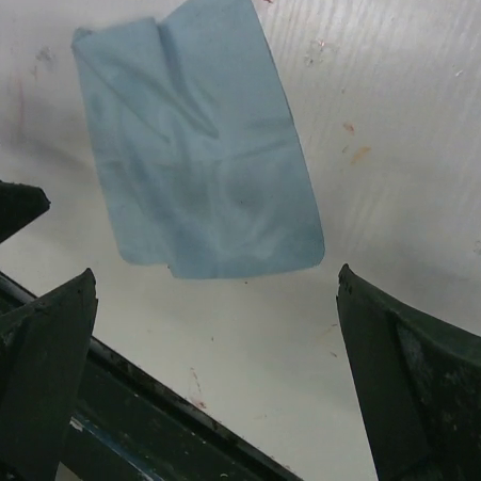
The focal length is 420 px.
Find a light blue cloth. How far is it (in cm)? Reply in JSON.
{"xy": [203, 174], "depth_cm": 21.0}
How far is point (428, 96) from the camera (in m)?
0.15
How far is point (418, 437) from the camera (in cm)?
8.5
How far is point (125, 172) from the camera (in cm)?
23.5
